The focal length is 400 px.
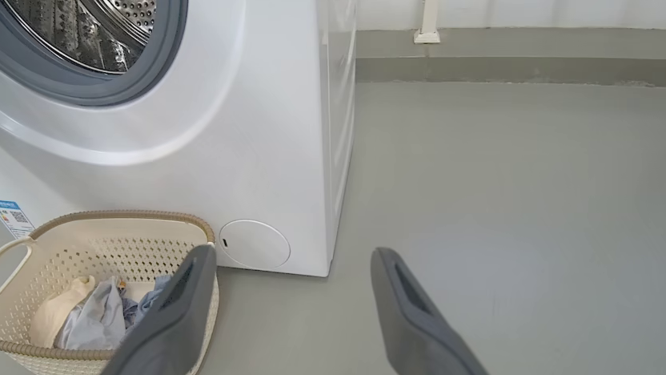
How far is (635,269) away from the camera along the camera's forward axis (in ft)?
2.005

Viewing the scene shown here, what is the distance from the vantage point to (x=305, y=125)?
1.381 ft

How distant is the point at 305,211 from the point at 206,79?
0.652 feet

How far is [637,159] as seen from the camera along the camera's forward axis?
82.6 centimetres

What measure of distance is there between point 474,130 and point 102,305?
0.817 metres

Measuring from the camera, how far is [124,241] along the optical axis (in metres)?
0.557

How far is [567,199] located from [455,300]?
1.053 ft

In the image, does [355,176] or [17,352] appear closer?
[17,352]

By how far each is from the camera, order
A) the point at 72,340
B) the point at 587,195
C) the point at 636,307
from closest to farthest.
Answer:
the point at 72,340 < the point at 636,307 < the point at 587,195

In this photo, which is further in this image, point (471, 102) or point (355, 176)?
point (471, 102)

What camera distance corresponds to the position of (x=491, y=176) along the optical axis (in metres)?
0.797

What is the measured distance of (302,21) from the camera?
356mm

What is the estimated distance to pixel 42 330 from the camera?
448 mm

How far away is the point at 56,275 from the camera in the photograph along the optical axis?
52.8 cm

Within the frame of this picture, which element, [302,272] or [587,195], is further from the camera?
[587,195]

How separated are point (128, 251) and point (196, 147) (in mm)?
234

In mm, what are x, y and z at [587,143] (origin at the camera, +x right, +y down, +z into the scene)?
(519, -91, 879)

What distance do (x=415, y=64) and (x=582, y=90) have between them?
415 mm

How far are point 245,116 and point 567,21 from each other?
117.5 cm

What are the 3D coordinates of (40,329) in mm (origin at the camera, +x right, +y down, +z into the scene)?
(-372, 182, 451)

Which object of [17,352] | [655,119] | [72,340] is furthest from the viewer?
[655,119]

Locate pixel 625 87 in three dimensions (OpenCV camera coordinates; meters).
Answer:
(0.727, -0.249, 1.075)

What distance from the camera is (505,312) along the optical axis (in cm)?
55.5
